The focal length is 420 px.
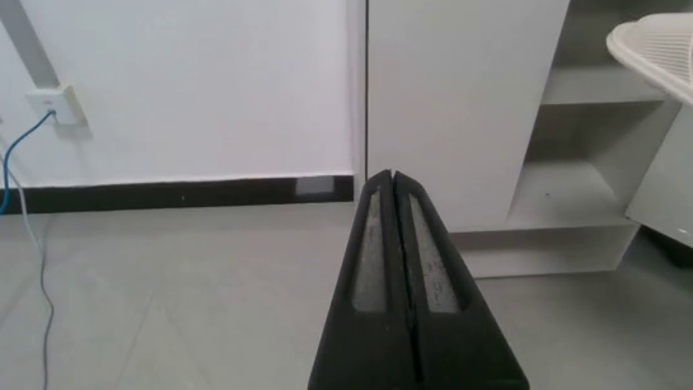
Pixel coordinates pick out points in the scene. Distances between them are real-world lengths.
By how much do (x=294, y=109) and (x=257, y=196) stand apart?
7.83 inches

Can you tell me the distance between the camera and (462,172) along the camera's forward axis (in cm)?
56.4

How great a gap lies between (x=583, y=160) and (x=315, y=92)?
0.498m

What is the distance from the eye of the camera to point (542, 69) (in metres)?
0.479

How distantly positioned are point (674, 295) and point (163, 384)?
843mm

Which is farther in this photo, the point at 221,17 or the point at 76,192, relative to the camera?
the point at 76,192

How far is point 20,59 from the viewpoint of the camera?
666mm

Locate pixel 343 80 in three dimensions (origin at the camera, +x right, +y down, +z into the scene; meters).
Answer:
(-0.007, -0.196, 0.717)

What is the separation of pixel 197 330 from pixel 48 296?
0.896 ft

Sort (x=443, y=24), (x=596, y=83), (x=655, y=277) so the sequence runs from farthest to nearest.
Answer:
(x=655, y=277) → (x=596, y=83) → (x=443, y=24)

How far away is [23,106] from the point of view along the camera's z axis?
0.713 m

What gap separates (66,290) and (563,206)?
844 millimetres

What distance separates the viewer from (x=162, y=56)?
0.679m

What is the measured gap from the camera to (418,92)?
0.487m

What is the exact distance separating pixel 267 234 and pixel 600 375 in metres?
0.593

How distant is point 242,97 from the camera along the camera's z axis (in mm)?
724

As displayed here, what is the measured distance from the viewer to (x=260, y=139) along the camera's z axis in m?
0.772

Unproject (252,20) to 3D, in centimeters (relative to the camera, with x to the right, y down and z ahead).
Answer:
(-14.9, -27.3, 65.6)

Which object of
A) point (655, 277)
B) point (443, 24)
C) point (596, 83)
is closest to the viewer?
point (443, 24)

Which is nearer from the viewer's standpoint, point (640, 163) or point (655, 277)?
point (640, 163)

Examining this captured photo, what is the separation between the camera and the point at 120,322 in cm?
65.8

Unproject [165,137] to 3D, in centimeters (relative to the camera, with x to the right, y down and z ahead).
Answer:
(-33.0, -10.4, 76.0)
